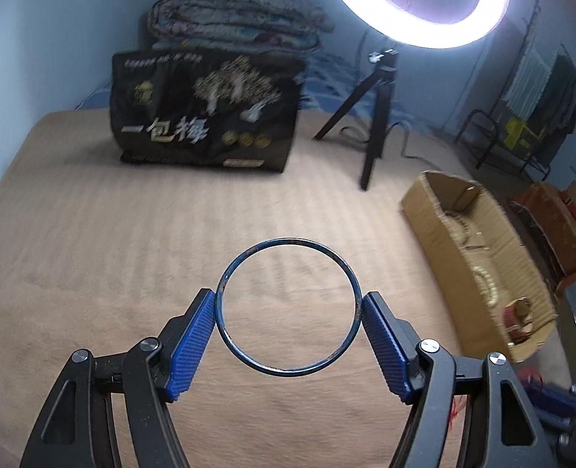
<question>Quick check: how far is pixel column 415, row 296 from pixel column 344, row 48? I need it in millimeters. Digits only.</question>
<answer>1579</answer>
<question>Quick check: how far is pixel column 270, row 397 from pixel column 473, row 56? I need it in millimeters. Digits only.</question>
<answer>2328</answer>
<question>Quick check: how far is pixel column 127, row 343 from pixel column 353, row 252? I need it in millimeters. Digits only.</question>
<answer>232</answer>
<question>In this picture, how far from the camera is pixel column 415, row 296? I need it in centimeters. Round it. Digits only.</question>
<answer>24</answer>
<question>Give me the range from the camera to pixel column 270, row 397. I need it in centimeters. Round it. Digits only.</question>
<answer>16</answer>
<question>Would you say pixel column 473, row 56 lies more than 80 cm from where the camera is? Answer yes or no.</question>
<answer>yes</answer>
